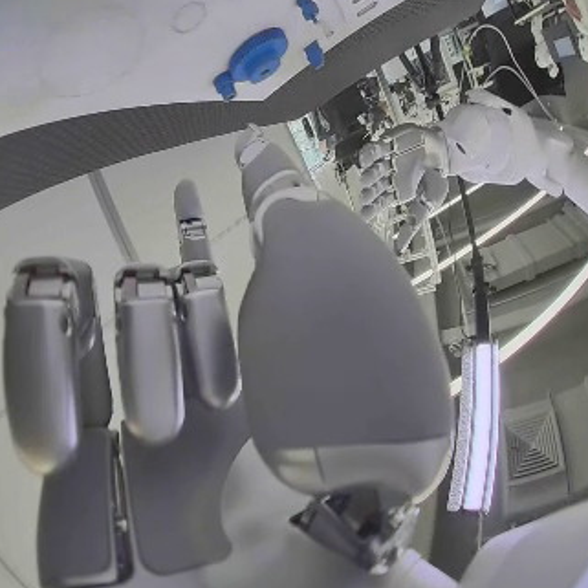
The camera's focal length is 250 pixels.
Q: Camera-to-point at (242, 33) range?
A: 153 millimeters.
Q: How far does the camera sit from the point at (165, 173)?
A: 896 millimeters.
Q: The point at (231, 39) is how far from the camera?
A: 152 millimeters.
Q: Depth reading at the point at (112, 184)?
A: 709 millimeters.
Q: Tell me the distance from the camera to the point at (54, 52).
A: 57 millimeters.
